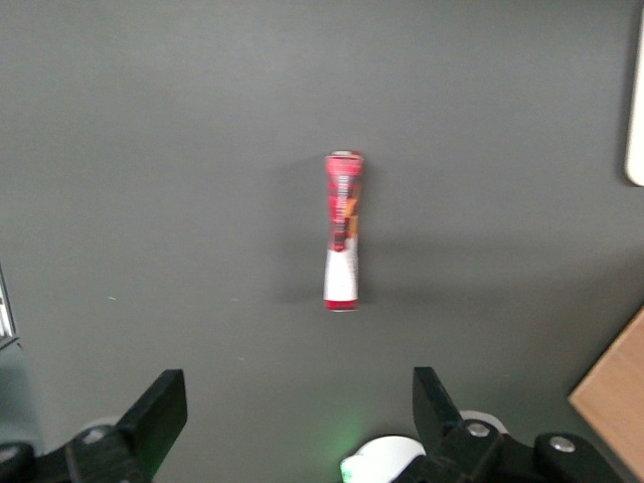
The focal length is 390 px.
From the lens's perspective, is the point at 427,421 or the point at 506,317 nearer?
the point at 427,421

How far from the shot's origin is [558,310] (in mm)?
642

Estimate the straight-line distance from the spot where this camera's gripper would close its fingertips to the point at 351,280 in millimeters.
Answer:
368

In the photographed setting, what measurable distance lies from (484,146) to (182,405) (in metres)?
0.553

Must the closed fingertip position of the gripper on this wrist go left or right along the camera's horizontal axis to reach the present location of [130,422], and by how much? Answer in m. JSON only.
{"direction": "left", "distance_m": 0.045}

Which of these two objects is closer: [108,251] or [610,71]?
[610,71]

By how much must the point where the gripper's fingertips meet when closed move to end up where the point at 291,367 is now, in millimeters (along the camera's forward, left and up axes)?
(526, 47, -161)

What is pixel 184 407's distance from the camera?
154mm

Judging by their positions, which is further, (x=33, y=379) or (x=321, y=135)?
(x=33, y=379)

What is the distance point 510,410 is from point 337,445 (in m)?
0.323

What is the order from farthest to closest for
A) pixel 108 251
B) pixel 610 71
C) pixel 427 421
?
pixel 108 251, pixel 610 71, pixel 427 421

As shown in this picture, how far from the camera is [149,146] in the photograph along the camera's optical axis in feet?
1.930

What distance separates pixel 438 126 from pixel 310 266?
0.288 m

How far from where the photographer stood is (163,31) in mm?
542

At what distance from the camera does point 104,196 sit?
2.009ft

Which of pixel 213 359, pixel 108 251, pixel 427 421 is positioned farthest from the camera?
pixel 213 359

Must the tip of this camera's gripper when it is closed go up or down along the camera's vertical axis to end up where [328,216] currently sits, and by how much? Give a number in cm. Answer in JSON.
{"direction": "up", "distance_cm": 9.9}

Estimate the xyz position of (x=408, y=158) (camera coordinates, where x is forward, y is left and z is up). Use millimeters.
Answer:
(581, -124, 132)

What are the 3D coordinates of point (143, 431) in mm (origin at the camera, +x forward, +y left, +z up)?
(116, 54, -55)

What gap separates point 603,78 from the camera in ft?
1.777

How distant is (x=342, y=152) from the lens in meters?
0.578

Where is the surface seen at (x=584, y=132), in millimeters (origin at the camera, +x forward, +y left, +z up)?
(562, -376, 166)

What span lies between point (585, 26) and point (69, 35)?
0.711 meters

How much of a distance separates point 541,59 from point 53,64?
691 mm

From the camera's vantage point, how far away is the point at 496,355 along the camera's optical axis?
668 millimetres

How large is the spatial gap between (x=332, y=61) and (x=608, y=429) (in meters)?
0.690

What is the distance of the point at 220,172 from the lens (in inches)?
23.47
